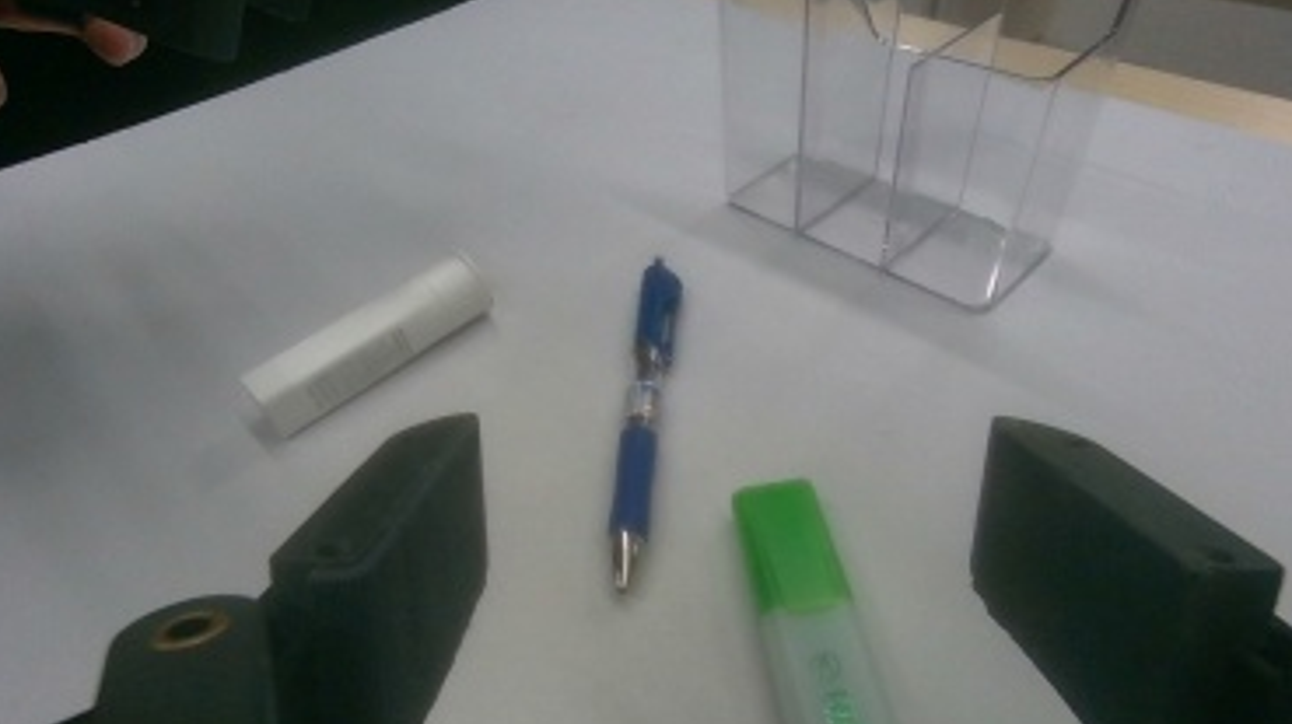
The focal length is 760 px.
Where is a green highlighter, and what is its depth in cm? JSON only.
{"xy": [831, 673], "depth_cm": 17.4}
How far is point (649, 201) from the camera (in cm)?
34.7
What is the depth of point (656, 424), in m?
0.245
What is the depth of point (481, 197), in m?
0.359
